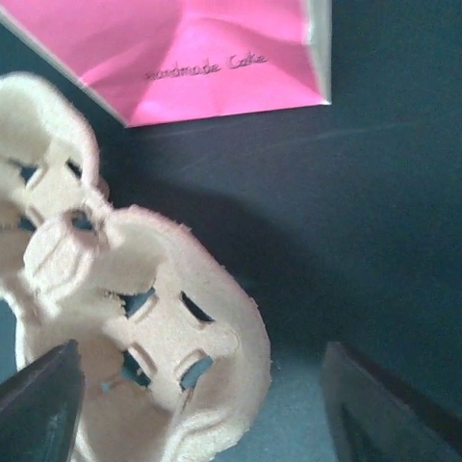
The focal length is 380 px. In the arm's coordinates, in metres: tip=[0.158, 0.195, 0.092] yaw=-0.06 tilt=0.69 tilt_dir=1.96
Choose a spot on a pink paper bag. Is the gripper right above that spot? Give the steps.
Pink paper bag: at (160, 62)
Where the gripper would land: (242, 342)
Gap right in the picture ≈ -0.035 m
Gap up in the picture ≈ 0.121 m
Picture right, in the arm's axes = (cos(yaw), sin(yaw)) = (cos(-0.06), sin(-0.06)) = (0.998, -0.060)
Picture up, in the arm's axes = (-sin(yaw), cos(yaw)) = (0.060, 0.998)
Move = gap right · picture right + gap up · picture up = -0.035 · (0.998, -0.060) + 0.121 · (0.060, 0.998) = (-0.028, 0.123) m
Target = tip + move = (0.158, 0.195) + (-0.028, 0.123) = (0.130, 0.318) m
Length of the move = √((-0.028)² + 0.123²) = 0.126 m
Lined up (within 0.02 m)? 0.126 ≥ 0.02, so no
